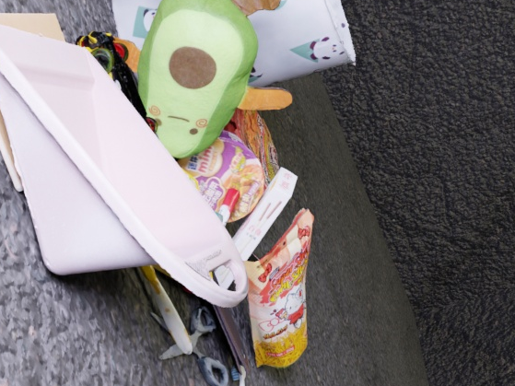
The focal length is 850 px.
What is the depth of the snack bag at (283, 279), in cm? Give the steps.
Edge pixels: (300, 209), (292, 364)
Physical size ≈ 20.1 cm
Apparent size = √((300 − 292)² + (364 − 209)²) = 155 px
Distance from the camera = focal length × physical size / apparent size = 850 × 20.1 / 155 = 110.2 cm
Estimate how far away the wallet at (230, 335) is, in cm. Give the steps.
Edge pixels: (218, 305), (246, 375)
Physical size ≈ 8.9 cm
Apparent size = √((246 − 218)² + (375 − 305)²) = 75 px
Distance from the camera = focal length × physical size / apparent size = 850 × 8.9 / 75 = 100.9 cm
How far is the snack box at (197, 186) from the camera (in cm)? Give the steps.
Edge pixels: (191, 173), (163, 275)
Physical size ≈ 11.8 cm
Apparent size = √((191 − 163)² + (275 − 173)²) = 106 px
Distance from the camera = focal length × physical size / apparent size = 850 × 11.8 / 106 = 94.6 cm
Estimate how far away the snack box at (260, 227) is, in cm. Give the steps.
Edge pixels: (292, 172), (217, 282)
Physical size ≈ 16.6 cm
Apparent size = √((292 − 217)² + (282 − 172)²) = 133 px
Distance from the camera = focal length × physical size / apparent size = 850 × 16.6 / 133 = 106.1 cm
